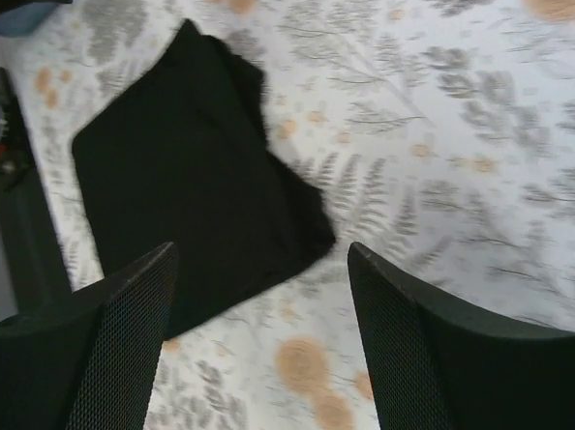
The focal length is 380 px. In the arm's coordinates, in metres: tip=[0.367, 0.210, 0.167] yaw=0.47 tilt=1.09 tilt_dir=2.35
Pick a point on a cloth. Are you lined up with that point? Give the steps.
Cloth: at (175, 166)
Spot straight below the gripper: (368, 252)
Error right in the image ≈ -0.167 m
Error up in the image ≈ 0.078 m
Image right, in the arm's axes = (cos(yaw), sin(yaw)) = (cos(0.47), sin(0.47)) = (0.892, 0.453)
Image up, in the arm's axes = (-sin(yaw), cos(yaw)) = (-0.453, 0.892)
Move = error right · image right + error up · image up = -0.167 · (0.892, 0.453) + 0.078 · (-0.453, 0.892) = (-0.184, -0.006) m
Goal = tip + move = (0.367, 0.210) + (-0.184, -0.006) = (0.183, 0.204) m
Length of the move = √((-0.184)² + (-0.006)²) = 0.184 m
Lined up (within 0.02 m)? 0.184 ≥ 0.02, so no
